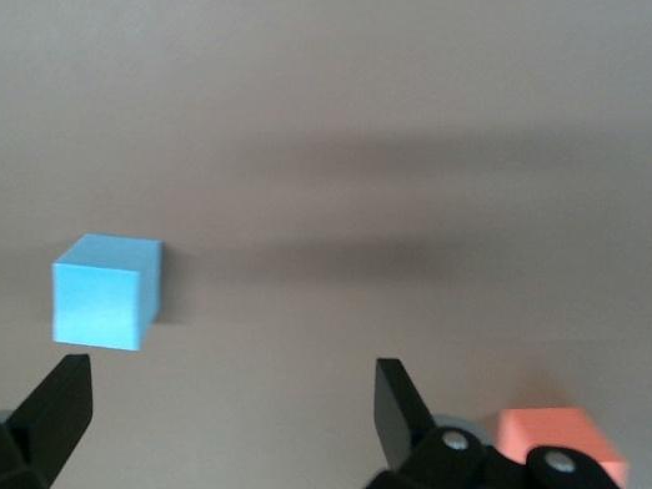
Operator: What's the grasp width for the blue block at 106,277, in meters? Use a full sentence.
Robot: The estimated width of the blue block at 106,277 is 0.080 m.
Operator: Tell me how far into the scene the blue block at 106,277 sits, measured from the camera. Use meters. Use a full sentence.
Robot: The blue block at 106,277 lies at roughly 0.326 m from the camera.
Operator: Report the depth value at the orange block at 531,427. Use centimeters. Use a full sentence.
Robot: Seen from the camera, the orange block at 531,427 lies at a depth of 38.7 cm.
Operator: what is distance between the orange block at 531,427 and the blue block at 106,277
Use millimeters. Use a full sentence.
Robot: The distance of the orange block at 531,427 from the blue block at 106,277 is about 353 mm.
